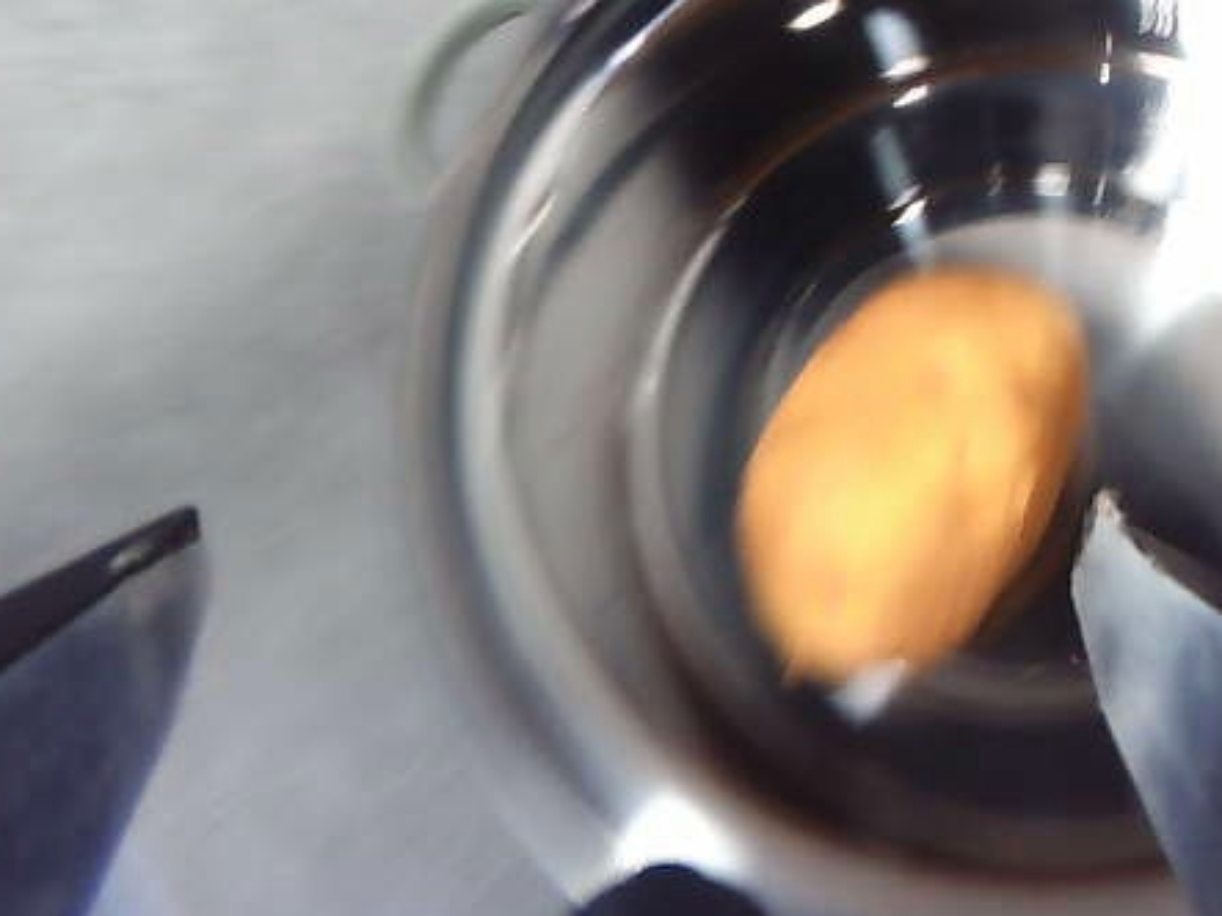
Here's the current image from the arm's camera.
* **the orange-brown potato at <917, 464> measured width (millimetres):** 61
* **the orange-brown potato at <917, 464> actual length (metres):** 0.097
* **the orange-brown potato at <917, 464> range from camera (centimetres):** 24.9
